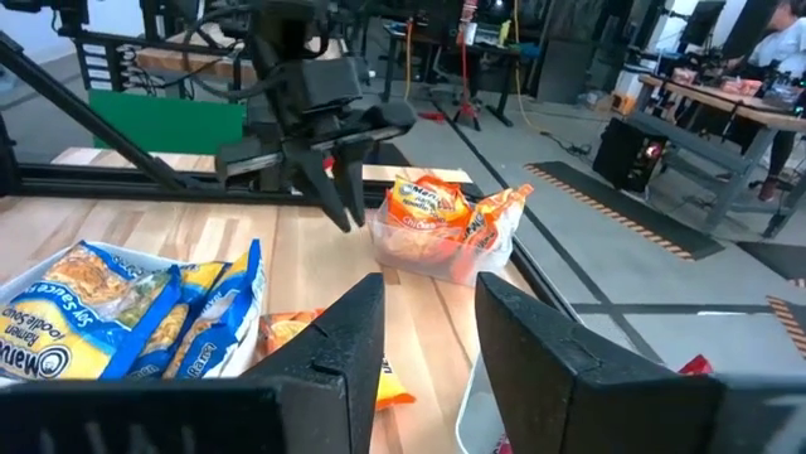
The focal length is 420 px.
(1) Q: in the tool frame, how should the end effector translate to align with the packet at 79,322? Reply in plain English.
Solution: That's 24.0 cm to the left and 11.2 cm down.
(2) I'd like the distance from the camera to the packet at 79,322. Reply in plain English.
Solution: That's 29.3 cm.
